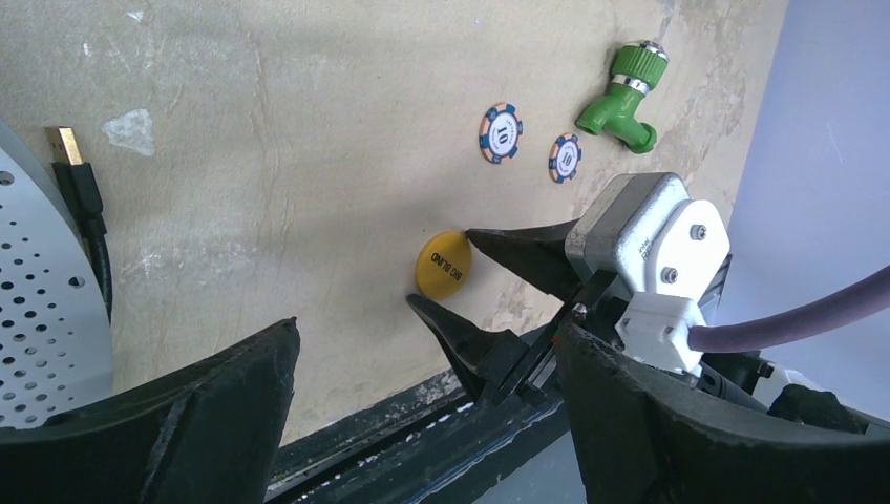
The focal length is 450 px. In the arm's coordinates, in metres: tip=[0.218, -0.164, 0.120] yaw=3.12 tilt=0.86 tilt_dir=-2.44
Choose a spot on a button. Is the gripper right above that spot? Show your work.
Button: pixel (443, 266)
Spot straight below the gripper: (288, 249)
Gap right in the picture: about 0.104 m
Gap up in the picture: about -0.032 m
Picture right, in the arm's axes = (cos(yaw), sin(yaw)) = (cos(3.12), sin(3.12)) = (-1.000, 0.022)
Picture up, in the arm's axes = (-sin(yaw), cos(yaw)) = (-0.022, -1.000)
Move = gap right * picture right + gap up * picture up = 0.104 * (-1.000, 0.022) + (-0.032) * (-0.022, -1.000) = (-0.103, 0.034) m
Goal = tip + move = (0.218, -0.164) + (-0.103, 0.034) = (0.115, -0.130) m
Length of the move = sqrt((-0.103)^2 + 0.034^2) = 0.108 m
Lined up (within 0.02 m)? 0.108 >= 0.02, so no
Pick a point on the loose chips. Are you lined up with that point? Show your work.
Loose chips: pixel (500, 133)
Spot straight below the gripper: (288, 249)
Gap right in the picture: about 0.150 m
Gap up in the picture: about 0.053 m
Picture right, in the arm's axes = (cos(yaw), sin(yaw)) = (cos(3.12), sin(3.12)) = (-1.000, 0.022)
Picture up, in the arm's axes = (-sin(yaw), cos(yaw)) = (-0.022, -1.000)
Move = gap right * picture right + gap up * picture up = 0.150 * (-1.000, 0.022) + 0.053 * (-0.022, -1.000) = (-0.151, -0.050) m
Goal = tip + move = (0.218, -0.164) + (-0.151, -0.050) = (0.067, -0.214) m
Length of the move = sqrt((-0.151)^2 + (-0.050)^2) = 0.159 m
Lined up (within 0.02 m)? 0.159 >= 0.02, so no
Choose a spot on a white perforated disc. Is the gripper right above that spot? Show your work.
White perforated disc: pixel (42, 315)
Spot straight below the gripper: (288, 249)
Gap right in the picture: about -0.092 m
Gap up in the picture: about 0.017 m, ignoring height (the point only appears below the landing spot because of the viewpoint)
Picture right, in the arm's axes = (cos(yaw), sin(yaw)) = (cos(3.12), sin(3.12)) = (-1.000, 0.022)
Picture up, in the arm's axes = (-sin(yaw), cos(yaw)) = (-0.022, -1.000)
Move = gap right * picture right + gap up * picture up = -0.092 * (-1.000, 0.022) + 0.017 * (-0.022, -1.000) = (0.092, -0.019) m
Goal = tip + move = (0.218, -0.164) + (0.092, -0.019) = (0.310, -0.183) m
Length of the move = sqrt(0.092^2 + (-0.019)^2) = 0.094 m
Lined up (within 0.02 m)? 0.094 >= 0.02, so no
